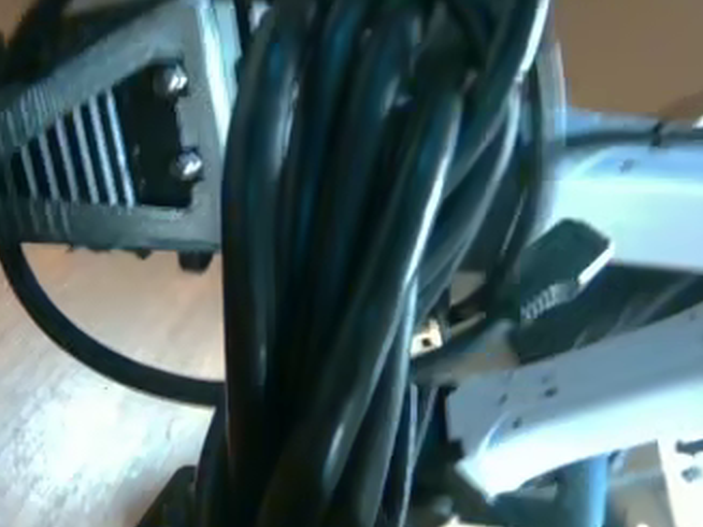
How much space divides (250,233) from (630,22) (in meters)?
0.78

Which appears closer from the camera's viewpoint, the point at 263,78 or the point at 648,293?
the point at 263,78

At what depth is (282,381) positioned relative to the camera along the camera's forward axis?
0.08 metres

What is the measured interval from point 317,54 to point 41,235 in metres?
0.10

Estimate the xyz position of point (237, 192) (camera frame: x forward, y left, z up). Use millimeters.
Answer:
(76, 13, 8)

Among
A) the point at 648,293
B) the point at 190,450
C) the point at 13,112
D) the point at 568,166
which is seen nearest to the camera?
the point at 13,112

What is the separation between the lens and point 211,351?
0.55m

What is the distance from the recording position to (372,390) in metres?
0.07

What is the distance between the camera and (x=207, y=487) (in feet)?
0.26

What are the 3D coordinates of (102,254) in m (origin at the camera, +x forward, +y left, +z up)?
(0.479, 0.177, 0.006)

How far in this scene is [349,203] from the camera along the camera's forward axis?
0.08 metres

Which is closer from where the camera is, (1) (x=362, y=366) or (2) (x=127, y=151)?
(1) (x=362, y=366)

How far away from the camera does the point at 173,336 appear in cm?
51.1

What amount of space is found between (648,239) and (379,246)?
26.8 cm

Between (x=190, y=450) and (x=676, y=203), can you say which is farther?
(x=190, y=450)

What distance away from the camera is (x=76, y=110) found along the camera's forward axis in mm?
150

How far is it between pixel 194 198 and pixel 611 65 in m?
0.71

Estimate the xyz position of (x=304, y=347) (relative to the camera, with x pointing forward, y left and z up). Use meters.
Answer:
(0.078, 0.005, -0.009)

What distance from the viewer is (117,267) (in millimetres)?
488

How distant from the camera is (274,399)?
0.253 ft

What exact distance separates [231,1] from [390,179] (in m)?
0.12

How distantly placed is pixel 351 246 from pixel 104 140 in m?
0.10

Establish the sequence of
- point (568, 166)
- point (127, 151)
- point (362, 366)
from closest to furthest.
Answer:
point (362, 366) < point (127, 151) < point (568, 166)
